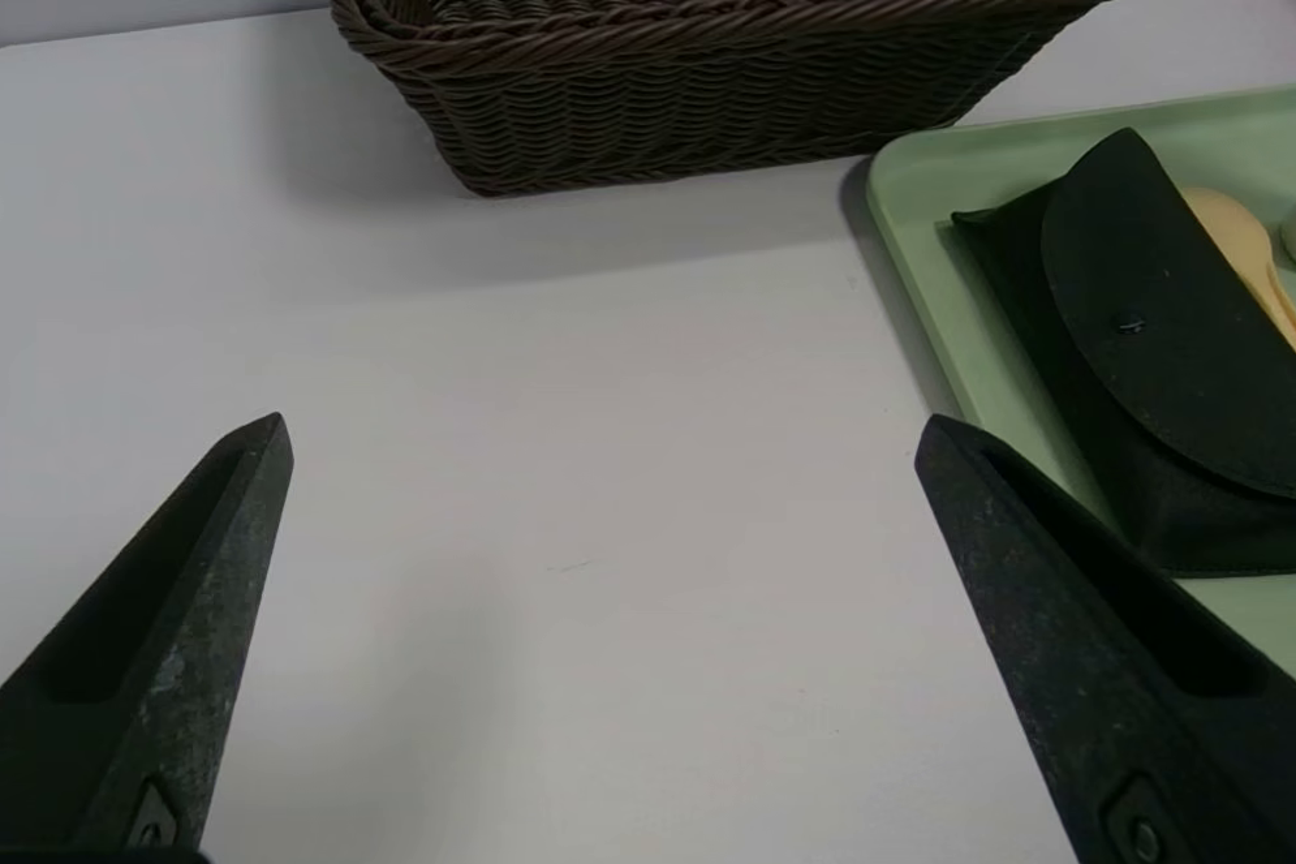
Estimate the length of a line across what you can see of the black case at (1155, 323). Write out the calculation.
Physical size ≈ 15.7 cm
Endpoints: (1072, 169), (1290, 571)
Size in the image = √((1290 - 1072)² + (571 - 169)²) = 457 px
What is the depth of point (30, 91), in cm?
42.7
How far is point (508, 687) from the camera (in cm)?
27.1
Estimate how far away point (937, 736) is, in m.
0.26
